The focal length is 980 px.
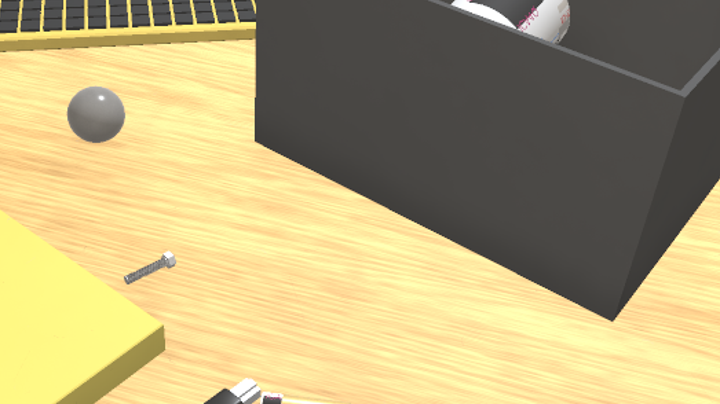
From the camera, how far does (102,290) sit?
585 millimetres

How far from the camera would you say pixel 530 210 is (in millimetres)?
625

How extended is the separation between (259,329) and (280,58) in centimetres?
20.3

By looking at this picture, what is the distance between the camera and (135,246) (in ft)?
2.138

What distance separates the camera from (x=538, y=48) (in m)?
0.563

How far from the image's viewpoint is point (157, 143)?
0.745 metres

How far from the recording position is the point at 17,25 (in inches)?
33.01

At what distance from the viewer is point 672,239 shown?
0.692m

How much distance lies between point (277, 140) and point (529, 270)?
0.708ft

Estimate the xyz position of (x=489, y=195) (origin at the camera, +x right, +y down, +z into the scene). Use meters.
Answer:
(0.084, -0.004, 0.640)

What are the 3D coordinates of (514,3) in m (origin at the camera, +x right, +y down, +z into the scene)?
(0.103, -0.132, 0.650)

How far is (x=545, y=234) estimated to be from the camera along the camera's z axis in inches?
24.69
